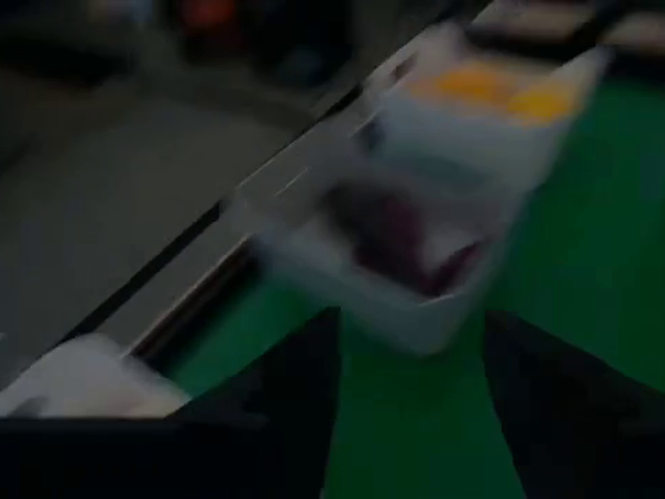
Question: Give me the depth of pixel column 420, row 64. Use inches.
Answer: Estimated at 18.9 inches.

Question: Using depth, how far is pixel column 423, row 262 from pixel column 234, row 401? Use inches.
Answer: My estimate is 11.6 inches.

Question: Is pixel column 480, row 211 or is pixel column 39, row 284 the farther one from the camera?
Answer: Farther: pixel column 39, row 284

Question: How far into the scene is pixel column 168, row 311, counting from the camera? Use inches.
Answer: Close to 14.3 inches.

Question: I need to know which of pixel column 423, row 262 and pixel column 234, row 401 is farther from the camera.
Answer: I'd go with pixel column 423, row 262.

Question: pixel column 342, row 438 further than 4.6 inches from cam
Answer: Yes

